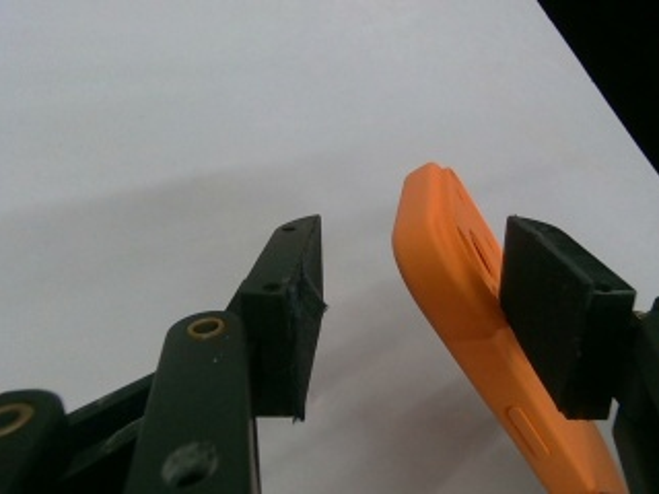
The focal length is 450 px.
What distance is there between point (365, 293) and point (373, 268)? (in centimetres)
I get 1.5 cm.
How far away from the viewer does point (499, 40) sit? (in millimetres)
Roughly 378 mm from the viewpoint.
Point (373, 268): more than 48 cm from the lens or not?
Nope
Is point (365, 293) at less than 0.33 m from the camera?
Yep
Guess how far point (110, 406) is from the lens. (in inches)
It's roughly 2.8 in from the lens.
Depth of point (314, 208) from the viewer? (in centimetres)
Estimated at 23.8 cm.
